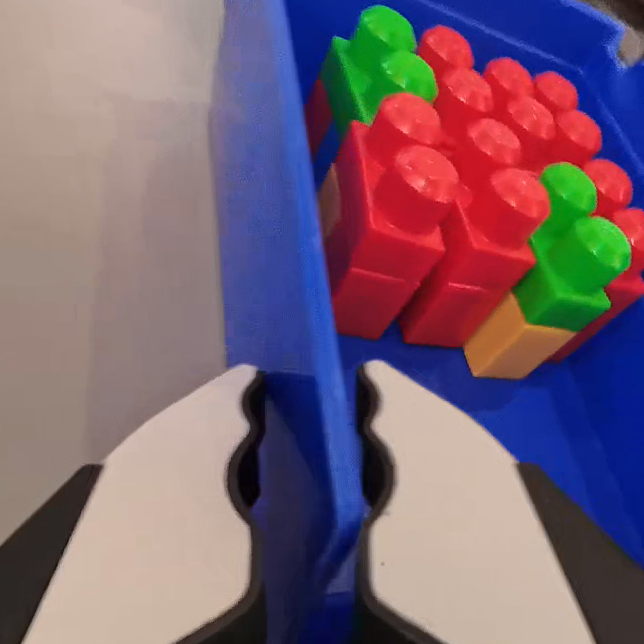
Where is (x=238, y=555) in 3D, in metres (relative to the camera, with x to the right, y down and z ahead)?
(-0.012, 0.033, 0.072)

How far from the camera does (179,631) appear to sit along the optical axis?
2.42 inches

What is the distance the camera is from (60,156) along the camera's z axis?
25.0 centimetres

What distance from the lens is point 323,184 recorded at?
0.248 m

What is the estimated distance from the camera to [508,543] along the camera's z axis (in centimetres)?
7.5

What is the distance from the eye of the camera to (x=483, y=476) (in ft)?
0.291

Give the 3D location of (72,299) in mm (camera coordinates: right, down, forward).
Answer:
(-91, -6, 206)

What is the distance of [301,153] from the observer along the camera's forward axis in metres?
0.139

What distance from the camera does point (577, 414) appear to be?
0.271m

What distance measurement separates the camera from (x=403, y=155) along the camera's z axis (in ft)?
0.653

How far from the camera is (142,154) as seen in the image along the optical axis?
27.2 cm

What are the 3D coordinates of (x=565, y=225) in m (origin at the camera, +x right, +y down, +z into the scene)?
(0.099, -0.036, 0.236)
